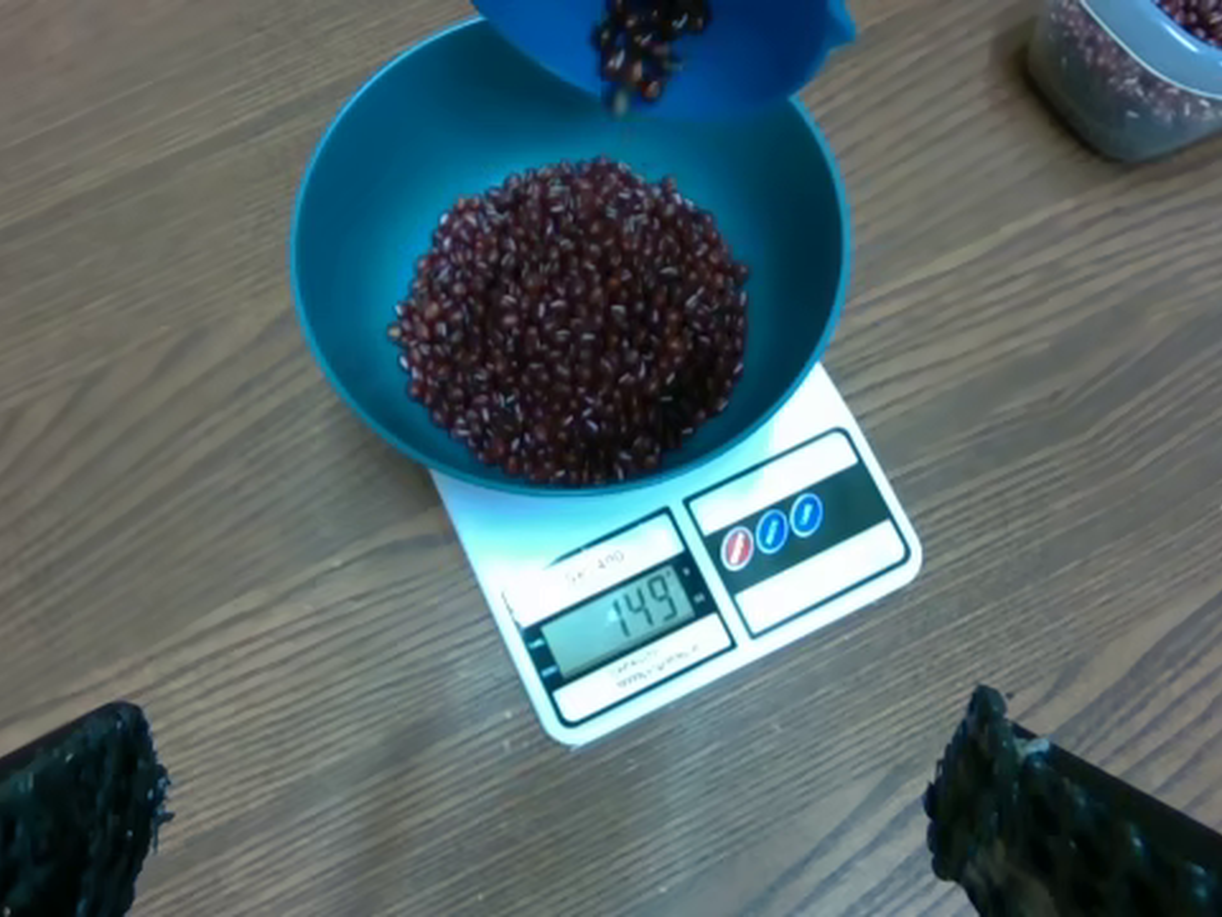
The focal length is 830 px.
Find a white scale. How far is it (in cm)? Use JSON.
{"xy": [653, 584], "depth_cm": 29.9}
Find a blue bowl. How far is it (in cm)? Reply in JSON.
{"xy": [462, 115], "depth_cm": 29.3}
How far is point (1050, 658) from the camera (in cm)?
30.4
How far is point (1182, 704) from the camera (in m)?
0.298
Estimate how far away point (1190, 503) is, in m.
0.319
